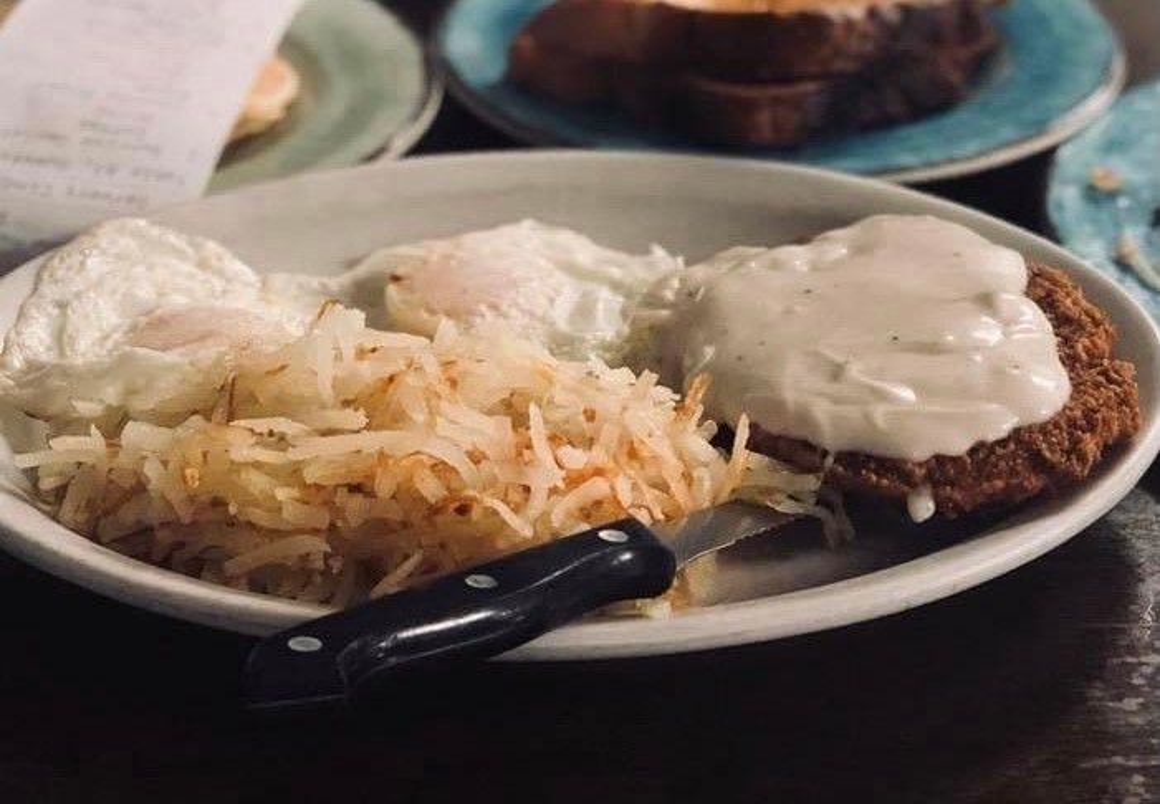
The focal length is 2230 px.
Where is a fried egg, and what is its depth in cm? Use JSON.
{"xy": [522, 287], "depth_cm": 60.9}
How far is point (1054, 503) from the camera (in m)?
0.522
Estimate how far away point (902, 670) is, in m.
0.508
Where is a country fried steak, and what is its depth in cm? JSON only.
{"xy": [1021, 447], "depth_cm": 52.3}
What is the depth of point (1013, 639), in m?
0.518
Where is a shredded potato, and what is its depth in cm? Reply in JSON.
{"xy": [388, 459], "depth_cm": 50.3}
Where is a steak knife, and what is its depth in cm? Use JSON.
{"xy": [488, 606], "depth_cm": 45.9}
